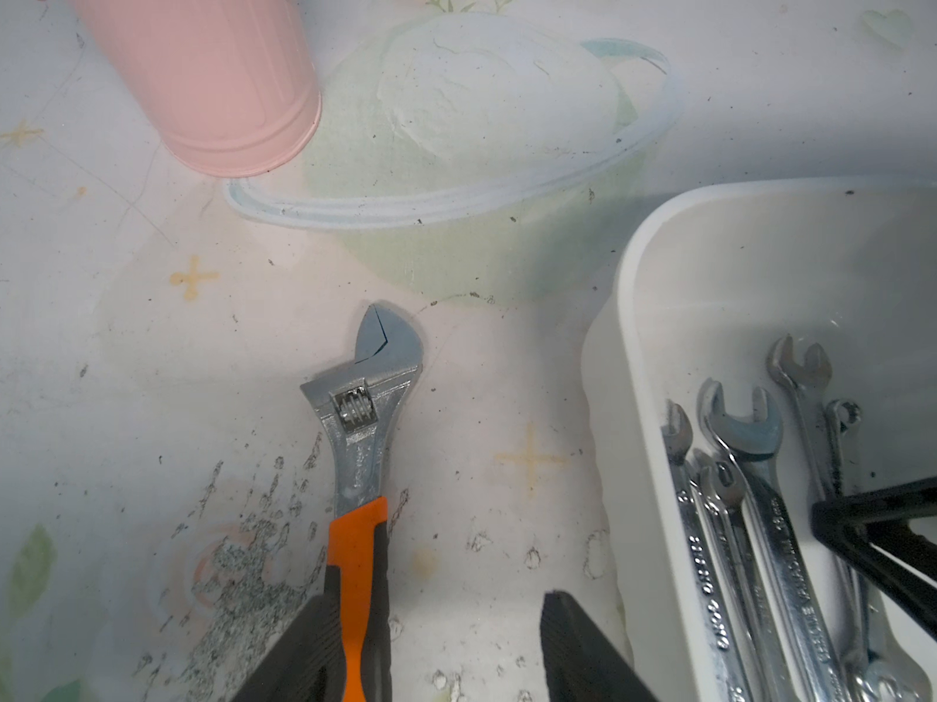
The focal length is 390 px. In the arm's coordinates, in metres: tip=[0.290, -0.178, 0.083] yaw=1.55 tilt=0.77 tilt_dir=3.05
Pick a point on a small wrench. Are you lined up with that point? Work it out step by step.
Small wrench: pixel (676, 432)
Spot straight below the gripper: (427, 559)
Offset right in the image ≈ 0.115 m
Offset up in the image ≈ 0.049 m
Image right, in the arm's axes = (cos(yaw), sin(yaw)) = (cos(1.55), sin(1.55)) = (0.021, 1.000)
Image up, in the arm's axes = (-sin(yaw), cos(yaw)) = (-1.000, 0.021)
Move = offset right × image right + offset up × image up = 0.115 × (0.021, 1.000) + 0.049 × (-1.000, 0.021) = (-0.047, 0.116) m
New position = tip + move = (0.290, -0.178) + (-0.047, 0.116) = (0.243, -0.062) m
Length of the move = √((-0.047)² + 0.116²) = 0.125 m
Lined up (within 0.02 m)? 0.125 ≥ 0.02, so no
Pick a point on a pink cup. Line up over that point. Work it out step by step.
Pink cup: pixel (211, 62)
Spot straight below the gripper: (427, 559)
Offset right in the image ≈ -0.092 m
Offset up in the image ≈ 0.187 m
Image right, in the arm's axes = (cos(yaw), sin(yaw)) = (cos(1.55), sin(1.55)) = (0.021, 1.000)
Image up, in the arm's axes = (-sin(yaw), cos(yaw)) = (-1.000, 0.021)
Move = offset right × image right + offset up × image up = -0.092 × (0.021, 1.000) + 0.187 × (-1.000, 0.021) = (-0.189, -0.088) m
New position = tip + move = (0.290, -0.178) + (-0.189, -0.088) = (0.101, -0.266) m
Length of the move = √((-0.189)² + (-0.088)²) = 0.208 m
Lined up already (within 0.02 m)? 0.208 ≥ 0.02, so no
